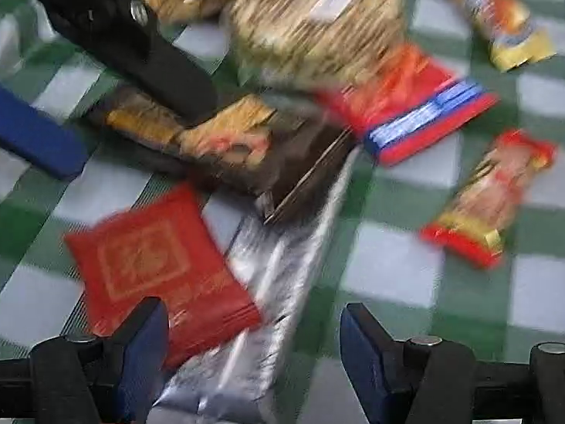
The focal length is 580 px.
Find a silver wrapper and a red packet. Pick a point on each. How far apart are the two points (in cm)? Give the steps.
Silver wrapper: at (219, 401), depth ≈ 17.0 cm
Red packet: at (159, 251), depth ≈ 20.6 cm
Gap in the image plane ≈ 4.8 cm
Depth gap = 20.6 - 17.0 = 3.6 cm
Straight-line distance = √(gap in the image plane² + depth gap²) = √(4.8² + 3.6²) = 6.0 cm
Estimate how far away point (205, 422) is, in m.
0.165
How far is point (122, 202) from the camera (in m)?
0.238
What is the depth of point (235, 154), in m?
0.228
